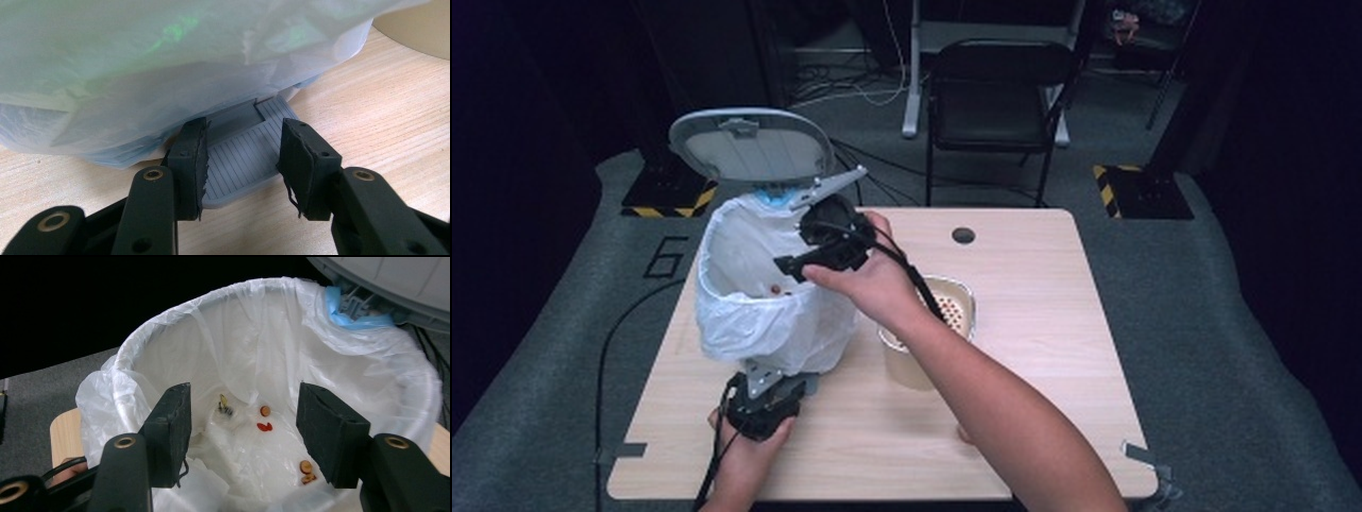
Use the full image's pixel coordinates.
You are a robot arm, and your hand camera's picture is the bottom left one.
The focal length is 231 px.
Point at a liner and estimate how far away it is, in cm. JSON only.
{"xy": [255, 337], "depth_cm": 26.7}
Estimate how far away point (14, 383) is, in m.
1.233
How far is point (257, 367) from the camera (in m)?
0.305
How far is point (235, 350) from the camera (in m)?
0.279
